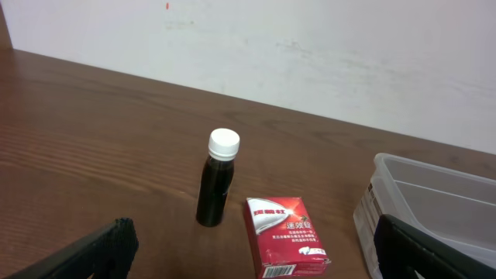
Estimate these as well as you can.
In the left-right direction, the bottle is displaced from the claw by 3.1 centimeters left.
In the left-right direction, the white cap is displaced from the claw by 2.3 centimeters left.
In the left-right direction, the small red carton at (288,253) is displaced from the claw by 3.9 centimeters right.
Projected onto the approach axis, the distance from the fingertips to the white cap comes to 14.5 centimeters.
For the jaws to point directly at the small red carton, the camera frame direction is down.
